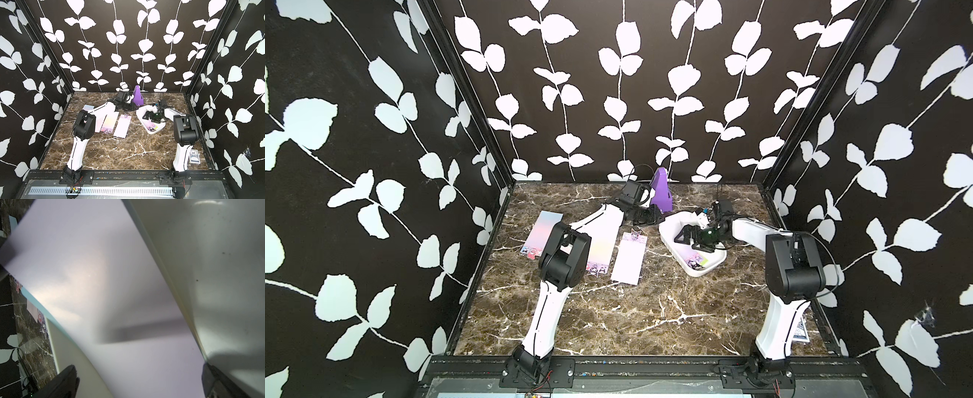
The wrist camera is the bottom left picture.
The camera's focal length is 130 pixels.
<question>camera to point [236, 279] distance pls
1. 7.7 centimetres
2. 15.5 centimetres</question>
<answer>1</answer>
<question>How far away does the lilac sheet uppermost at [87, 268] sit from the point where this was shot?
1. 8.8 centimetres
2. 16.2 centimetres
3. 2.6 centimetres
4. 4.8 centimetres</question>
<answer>1</answer>
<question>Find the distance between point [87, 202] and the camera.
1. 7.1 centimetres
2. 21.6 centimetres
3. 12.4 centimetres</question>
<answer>1</answer>
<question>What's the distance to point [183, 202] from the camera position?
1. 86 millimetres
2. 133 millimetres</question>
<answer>1</answer>
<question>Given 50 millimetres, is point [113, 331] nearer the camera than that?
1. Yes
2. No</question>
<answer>2</answer>
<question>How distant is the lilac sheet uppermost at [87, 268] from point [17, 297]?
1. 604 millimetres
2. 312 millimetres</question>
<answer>1</answer>
